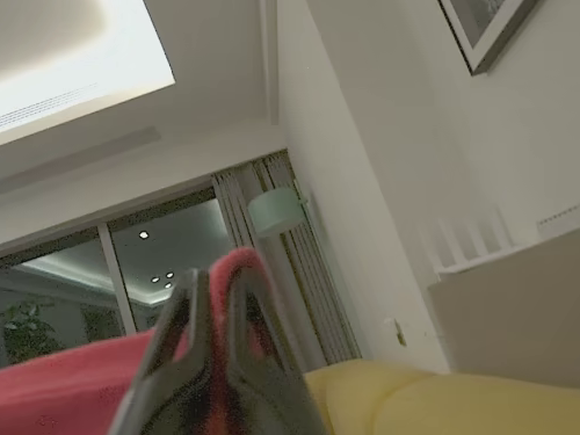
So how far away from us is the spot at column 267, row 42 in this picture? [meters] Leave out the unit.
2.95
Estimate the camera's range to the spot at column 541, row 118. [meters] Leave out the unit.
1.40
How much distance separates the camera from the spot at column 246, row 44? [meters] Leave out the unit.
3.03
From where the camera is, is the spot at column 296, row 36 the more distant one compared to the spot at column 487, row 411?
Yes.
Check which of the spot at column 472, row 326 and the spot at column 174, row 63 is farther from the camera.
spot at column 174, row 63
I want to know how far the spot at column 541, row 118 is from the spot at column 174, row 63. [meters] Leave out the unit.
2.06
